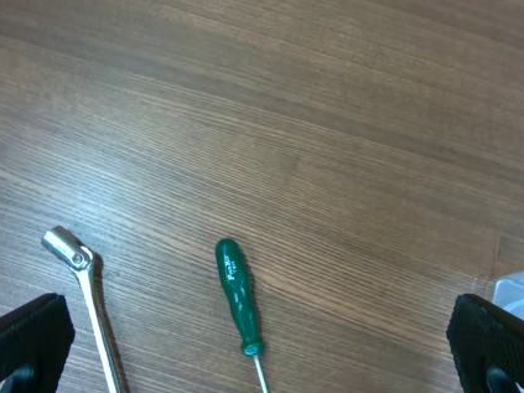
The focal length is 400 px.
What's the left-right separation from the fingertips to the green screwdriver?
left by 1.9cm
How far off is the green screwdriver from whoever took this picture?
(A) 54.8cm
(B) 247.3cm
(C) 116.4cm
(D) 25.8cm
D
